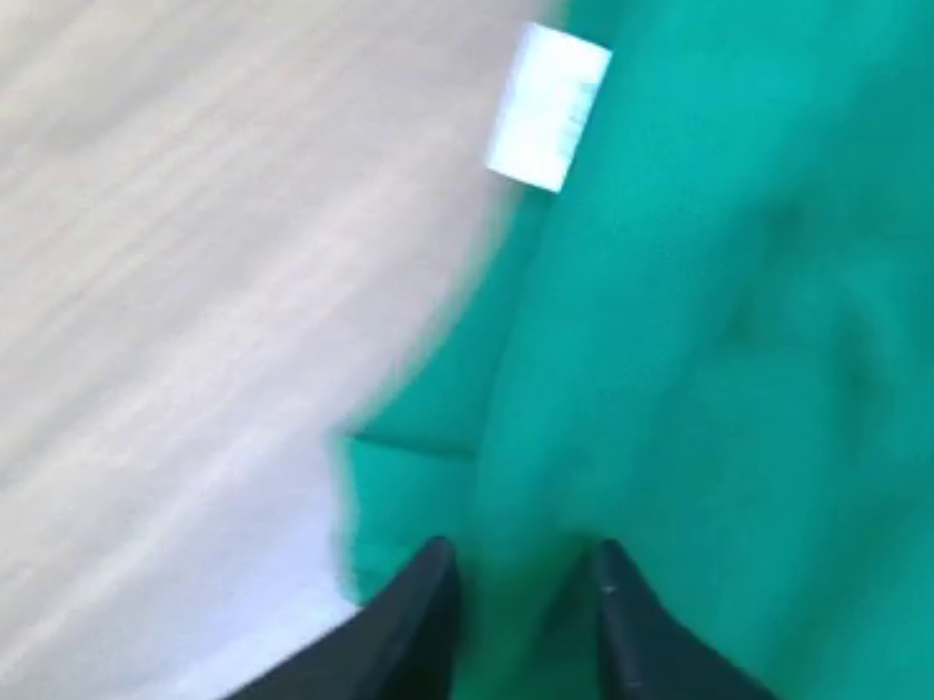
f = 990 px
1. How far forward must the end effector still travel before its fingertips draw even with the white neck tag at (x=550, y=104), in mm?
102mm
